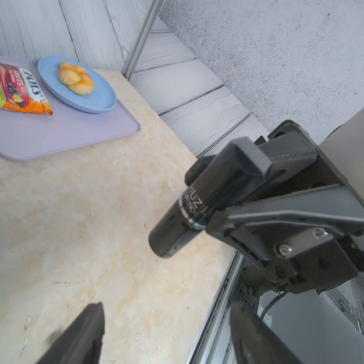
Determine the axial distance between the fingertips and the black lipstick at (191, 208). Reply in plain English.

Along where the gripper points, the separation between its tips and the black lipstick at (191, 208) is 2.1 centimeters.

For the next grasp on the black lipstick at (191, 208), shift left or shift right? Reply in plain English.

To reach the black lipstick at (191, 208), the hand has to go right.

